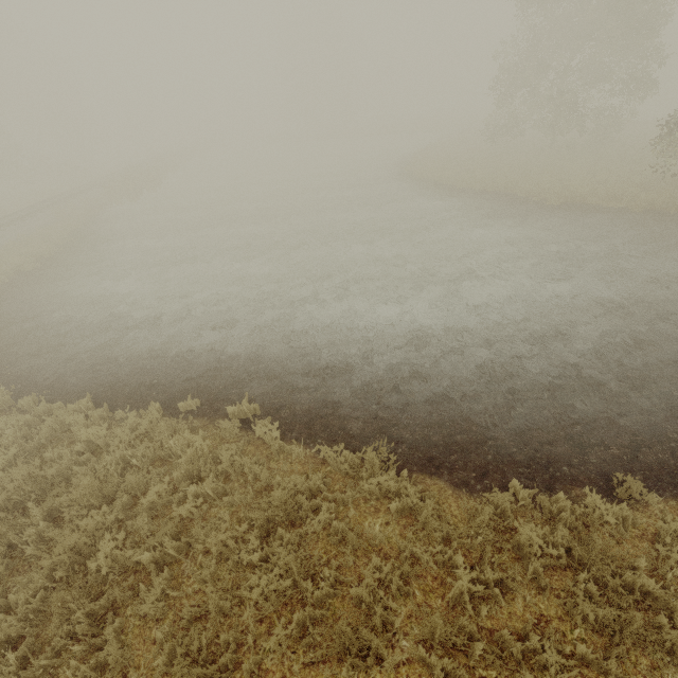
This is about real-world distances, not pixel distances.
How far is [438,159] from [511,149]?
5.88 meters

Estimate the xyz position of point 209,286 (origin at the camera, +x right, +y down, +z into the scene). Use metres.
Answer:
(-4.71, -1.90, 12.30)

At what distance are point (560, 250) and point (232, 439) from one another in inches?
478

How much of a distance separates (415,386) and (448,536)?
3.00m

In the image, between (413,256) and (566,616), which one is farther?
(413,256)

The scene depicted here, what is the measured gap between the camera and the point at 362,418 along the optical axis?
6.47 meters

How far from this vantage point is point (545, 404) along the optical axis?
6344 mm

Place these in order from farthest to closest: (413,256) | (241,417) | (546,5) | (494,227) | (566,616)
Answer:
(546,5)
(494,227)
(413,256)
(241,417)
(566,616)

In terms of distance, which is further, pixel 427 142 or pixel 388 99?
pixel 388 99

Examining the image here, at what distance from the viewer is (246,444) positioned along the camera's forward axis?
20.4 ft

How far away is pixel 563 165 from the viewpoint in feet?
66.0

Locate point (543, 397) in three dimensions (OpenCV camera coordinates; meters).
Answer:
(3.92, 1.12, 6.48)

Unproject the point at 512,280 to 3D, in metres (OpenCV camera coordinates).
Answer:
(5.33, -1.81, 10.44)

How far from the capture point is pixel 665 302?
8.62 m

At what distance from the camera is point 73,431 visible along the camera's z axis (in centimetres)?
639

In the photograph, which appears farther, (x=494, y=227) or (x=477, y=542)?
(x=494, y=227)

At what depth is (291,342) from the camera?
29.0 ft

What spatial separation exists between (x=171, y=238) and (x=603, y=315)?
724 inches

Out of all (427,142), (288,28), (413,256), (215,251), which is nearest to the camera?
(413,256)

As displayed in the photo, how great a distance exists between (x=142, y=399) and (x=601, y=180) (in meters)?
21.6

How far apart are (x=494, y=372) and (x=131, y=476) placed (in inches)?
275

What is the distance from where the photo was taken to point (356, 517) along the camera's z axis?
4938 millimetres
